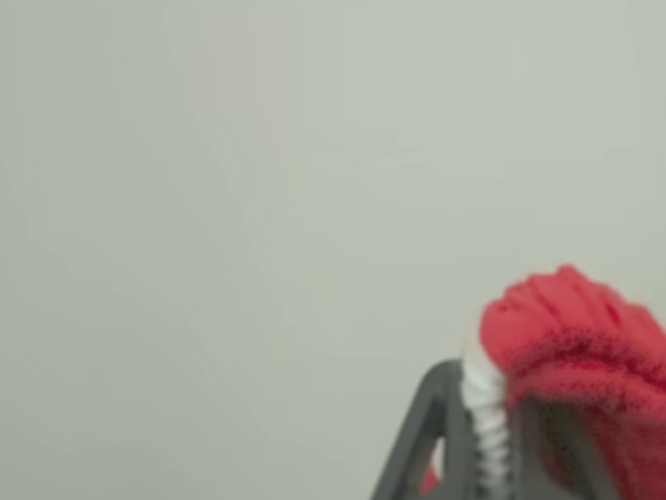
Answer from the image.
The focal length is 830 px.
What distance separates pixel x=22, y=68 from the camera? 601 mm.
Tell me how far into the scene pixel x=631, y=246 sits, measured from the camera. 644 mm.
Determine the distance from pixel x=614, y=221 to pixel x=188, y=416. 365 mm.
Does pixel x=343, y=416 lie beyond 1000 mm of the camera? Yes or no? No.
what is distance of pixel x=188, y=416 to the camera 668 mm.
